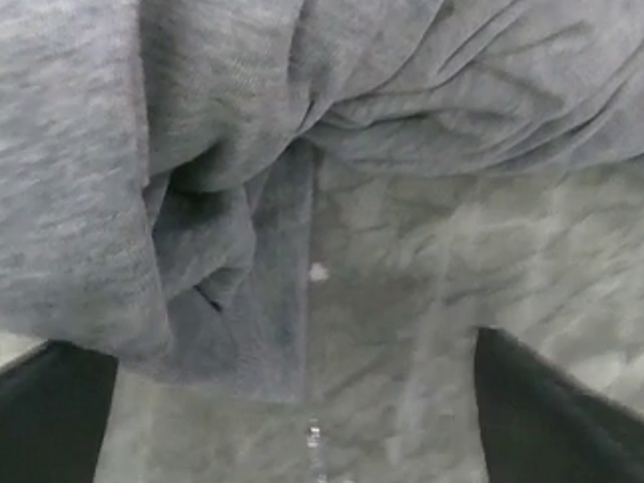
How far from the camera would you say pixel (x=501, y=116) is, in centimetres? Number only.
17.7
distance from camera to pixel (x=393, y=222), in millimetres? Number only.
220
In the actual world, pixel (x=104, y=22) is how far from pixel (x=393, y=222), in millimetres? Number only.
126
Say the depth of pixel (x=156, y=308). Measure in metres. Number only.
0.120
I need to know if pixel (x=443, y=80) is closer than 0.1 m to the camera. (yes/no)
no
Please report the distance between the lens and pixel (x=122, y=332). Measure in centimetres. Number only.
12.2
